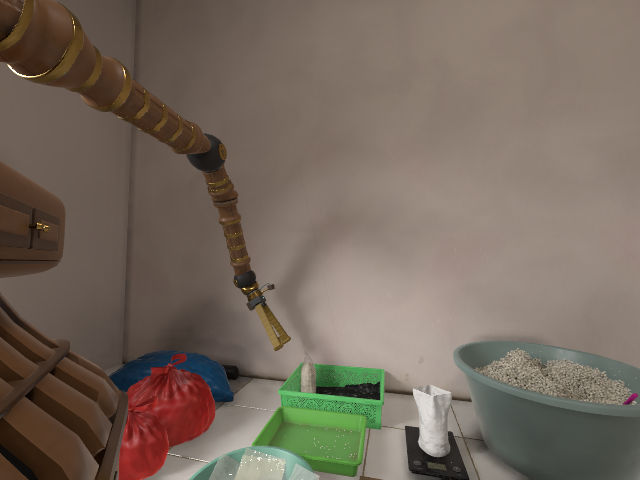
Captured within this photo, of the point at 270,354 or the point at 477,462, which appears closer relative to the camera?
the point at 477,462

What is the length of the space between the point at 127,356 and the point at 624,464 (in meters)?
2.065

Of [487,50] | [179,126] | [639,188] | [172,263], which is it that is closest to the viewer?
[179,126]

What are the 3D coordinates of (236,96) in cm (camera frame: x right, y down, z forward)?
(-46.2, -79.4, 152.1)

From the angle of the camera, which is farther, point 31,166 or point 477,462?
point 31,166

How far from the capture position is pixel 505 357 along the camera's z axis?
1.012m

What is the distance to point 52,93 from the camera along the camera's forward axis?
4.305 feet

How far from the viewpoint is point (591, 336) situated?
1.035 meters

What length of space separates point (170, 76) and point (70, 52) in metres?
1.470

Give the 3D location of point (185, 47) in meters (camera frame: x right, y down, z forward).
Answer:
(-0.802, -1.147, 1.638)

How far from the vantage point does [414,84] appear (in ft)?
4.169

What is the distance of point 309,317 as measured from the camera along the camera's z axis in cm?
132.6

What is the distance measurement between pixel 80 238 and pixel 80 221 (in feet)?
0.287

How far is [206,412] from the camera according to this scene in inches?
35.87

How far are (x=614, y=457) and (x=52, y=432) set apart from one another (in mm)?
1055

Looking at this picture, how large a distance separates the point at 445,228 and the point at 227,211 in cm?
91.3

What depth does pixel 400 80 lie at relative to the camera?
4.229 ft

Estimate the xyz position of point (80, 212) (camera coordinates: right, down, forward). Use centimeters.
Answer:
(-123.2, -14.1, 141.3)

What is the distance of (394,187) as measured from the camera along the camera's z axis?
1263 mm

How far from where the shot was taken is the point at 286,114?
143.3 centimetres

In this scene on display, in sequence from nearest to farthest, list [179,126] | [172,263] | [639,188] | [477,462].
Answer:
[179,126], [477,462], [639,188], [172,263]

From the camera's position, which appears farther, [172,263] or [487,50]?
[172,263]

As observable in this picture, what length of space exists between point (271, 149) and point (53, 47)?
103.7cm
